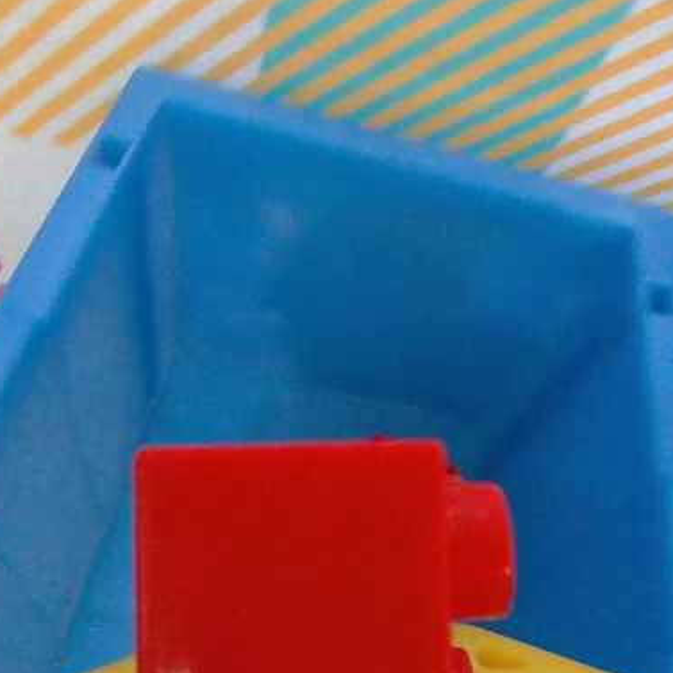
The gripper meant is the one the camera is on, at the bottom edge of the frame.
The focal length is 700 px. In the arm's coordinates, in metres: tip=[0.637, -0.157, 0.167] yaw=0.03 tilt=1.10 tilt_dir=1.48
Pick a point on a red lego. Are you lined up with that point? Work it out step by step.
Red lego: pixel (307, 572)
Where the gripper would land if lowered straight down: (342, 662)
Error right in the picture ≈ -0.013 m
Error up in the picture ≈ -0.006 m (measured in the arm's xy plane; from this camera angle, the point appears above the landing spot)
Picture right, in the arm's axes = (cos(yaw), sin(yaw)) = (cos(0.03), sin(0.03)) = (1.000, 0.030)
Picture up, in the arm's axes = (-sin(yaw), cos(yaw)) = (-0.030, 1.000)
Move = error right · picture right + error up · picture up = -0.013 · (1.000, 0.030) + (-0.006) · (-0.030, 1.000) = (-0.013, -0.006) m
Goal = tip + move = (0.637, -0.157) + (-0.013, -0.006) = (0.624, -0.163) m
Distance to move = √((-0.013)² + (-0.006)²) = 0.014 m
Lined up (within 0.02 m)? 0.014 < 0.02, so yes
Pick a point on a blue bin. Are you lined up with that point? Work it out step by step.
Blue bin: pixel (245, 270)
Where the gripper would land if lowered straight down: (342, 662)
Error right in the picture ≈ -0.015 m
Error up in the picture ≈ 0.139 m
Picture right, in the arm's axes = (cos(yaw), sin(yaw)) = (cos(0.03), sin(0.03)) = (1.000, 0.030)
Picture up, in the arm's axes = (-sin(yaw), cos(yaw)) = (-0.030, 1.000)
Move = error right · picture right + error up · picture up = -0.015 · (1.000, 0.030) + 0.139 · (-0.030, 1.000) = (-0.019, 0.139) m
Goal = tip + move = (0.637, -0.157) + (-0.019, 0.139) = (0.618, -0.018) m
Distance to move = √((-0.019)² + 0.139²) = 0.140 m
Lined up (within 0.02 m)? 0.140 ≥ 0.02, so no
